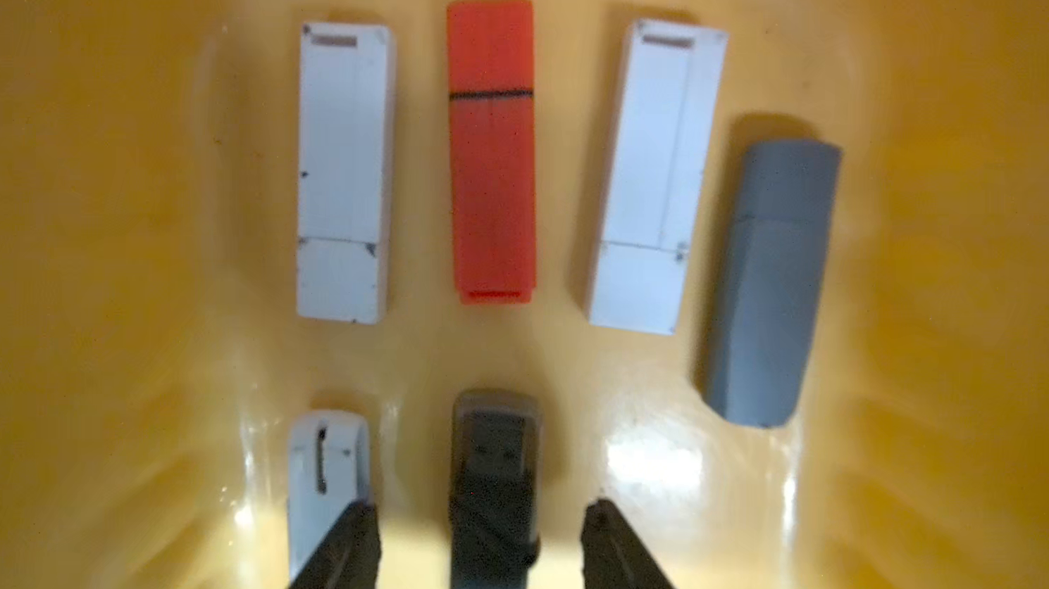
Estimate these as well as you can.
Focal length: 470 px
Give me the width of the rounded grey stick at x=771, y=285, please.
Options: 5 millimeters | 20 millimeters | 9 millimeters | 2 millimeters
20 millimeters
The rounded grey stick at x=771, y=285, length end to end?
Options: 164 millimeters | 95 millimeters | 55 millimeters | 283 millimeters
55 millimeters
How far is the small white stick at x=322, y=466 from me, looking through this camera?
Options: 389 millimeters | 104 millimeters | 251 millimeters | 161 millimeters
104 millimeters
Could you estimate how far the dark grey USB flash drive is from the camera?
Options: 58 millimeters | 100 millimeters
100 millimeters
What's the distance between the flat white stick at x=346, y=174 and the small white stick at x=322, y=466?
Options: 129 millimeters | 60 millimeters | 28 millimeters | 278 millimeters
60 millimeters
What's the z-distance of the orange-red capped stick at x=493, y=153 from the camera?
Options: 198 millimeters | 93 millimeters
93 millimeters
